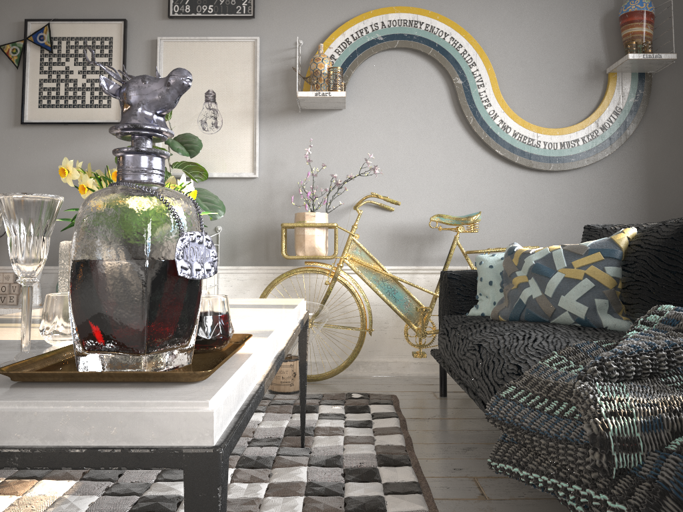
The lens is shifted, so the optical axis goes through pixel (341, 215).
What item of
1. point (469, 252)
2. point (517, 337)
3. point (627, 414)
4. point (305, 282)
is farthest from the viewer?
point (305, 282)

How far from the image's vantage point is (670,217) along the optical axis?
3.30 meters

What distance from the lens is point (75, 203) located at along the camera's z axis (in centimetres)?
332

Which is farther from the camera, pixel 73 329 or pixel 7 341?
pixel 7 341

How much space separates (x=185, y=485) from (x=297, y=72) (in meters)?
2.75

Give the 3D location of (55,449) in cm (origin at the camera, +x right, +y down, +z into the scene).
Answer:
(-28, 23, 57)

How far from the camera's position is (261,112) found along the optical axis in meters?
3.35

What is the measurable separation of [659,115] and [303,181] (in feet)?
6.72

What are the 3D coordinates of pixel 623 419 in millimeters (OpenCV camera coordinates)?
(400, 290, 838)

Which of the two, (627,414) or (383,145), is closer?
(627,414)

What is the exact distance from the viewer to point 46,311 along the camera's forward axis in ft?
3.07

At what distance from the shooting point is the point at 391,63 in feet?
11.0

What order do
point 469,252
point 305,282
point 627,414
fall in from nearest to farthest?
point 627,414, point 469,252, point 305,282

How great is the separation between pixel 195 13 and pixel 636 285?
268cm

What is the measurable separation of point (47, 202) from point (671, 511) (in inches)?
35.1

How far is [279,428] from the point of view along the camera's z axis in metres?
2.16

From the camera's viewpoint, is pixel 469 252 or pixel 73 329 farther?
pixel 469 252

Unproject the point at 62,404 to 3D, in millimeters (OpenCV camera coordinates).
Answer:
(-278, 188, 588)

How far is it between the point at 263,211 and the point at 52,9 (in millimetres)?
1695

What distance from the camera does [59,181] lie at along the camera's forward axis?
3.32 meters

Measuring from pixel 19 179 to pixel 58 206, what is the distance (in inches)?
115

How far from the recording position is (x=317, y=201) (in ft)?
10.9

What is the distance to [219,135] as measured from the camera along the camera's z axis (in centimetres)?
332
